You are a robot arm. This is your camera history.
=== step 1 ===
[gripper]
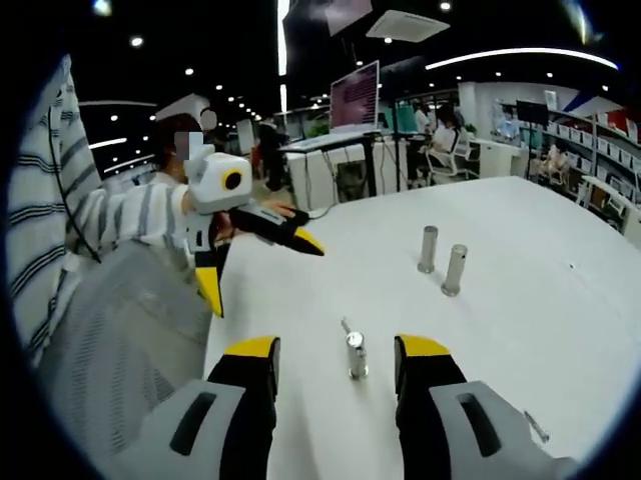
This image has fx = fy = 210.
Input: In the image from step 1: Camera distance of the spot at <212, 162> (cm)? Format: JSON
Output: {"value_cm": 19.3}
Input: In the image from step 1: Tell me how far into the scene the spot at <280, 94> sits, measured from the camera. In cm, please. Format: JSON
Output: {"value_cm": 410.9}
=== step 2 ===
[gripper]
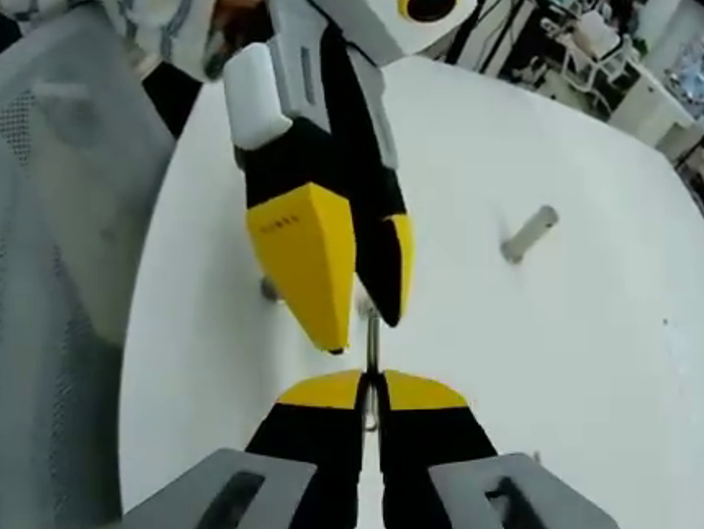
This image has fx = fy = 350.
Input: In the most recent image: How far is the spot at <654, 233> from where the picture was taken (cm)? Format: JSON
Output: {"value_cm": 42.5}
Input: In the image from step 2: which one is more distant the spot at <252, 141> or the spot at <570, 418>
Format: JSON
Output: {"value": "spot at <570, 418>"}
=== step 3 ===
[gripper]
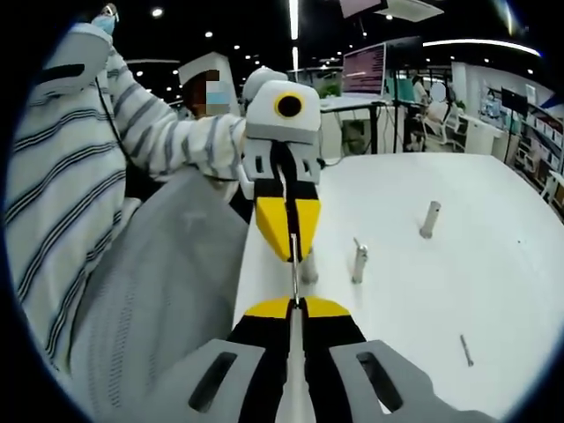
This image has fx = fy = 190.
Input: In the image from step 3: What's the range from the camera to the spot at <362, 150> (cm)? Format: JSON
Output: {"value_cm": 232.3}
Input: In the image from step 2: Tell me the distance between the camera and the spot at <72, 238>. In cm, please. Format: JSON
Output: {"value_cm": 17.6}
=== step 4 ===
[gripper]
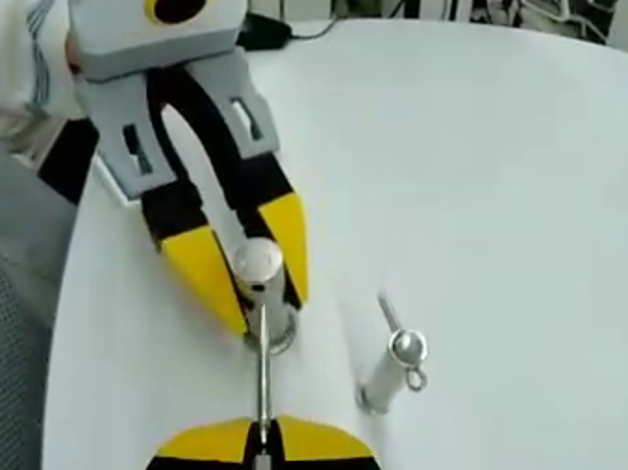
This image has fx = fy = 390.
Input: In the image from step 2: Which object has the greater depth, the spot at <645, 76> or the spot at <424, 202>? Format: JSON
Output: {"value": "spot at <645, 76>"}
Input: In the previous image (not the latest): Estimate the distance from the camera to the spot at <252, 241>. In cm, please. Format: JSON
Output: {"value_cm": 32.5}
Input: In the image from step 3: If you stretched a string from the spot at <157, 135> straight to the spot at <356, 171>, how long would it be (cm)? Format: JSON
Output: {"value_cm": 47.8}
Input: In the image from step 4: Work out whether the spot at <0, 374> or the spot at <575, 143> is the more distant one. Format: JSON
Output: {"value": "spot at <575, 143>"}
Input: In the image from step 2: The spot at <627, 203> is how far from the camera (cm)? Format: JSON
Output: {"value_cm": 44.0}
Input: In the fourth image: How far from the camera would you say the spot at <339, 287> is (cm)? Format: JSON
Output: {"value_cm": 20.8}
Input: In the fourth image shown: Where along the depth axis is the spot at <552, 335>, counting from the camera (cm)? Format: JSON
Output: {"value_cm": 19.0}
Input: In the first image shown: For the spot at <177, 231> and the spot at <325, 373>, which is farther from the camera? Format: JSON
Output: {"value": "spot at <177, 231>"}
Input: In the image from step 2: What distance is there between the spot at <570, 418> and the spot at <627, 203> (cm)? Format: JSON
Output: {"value_cm": 41.3}
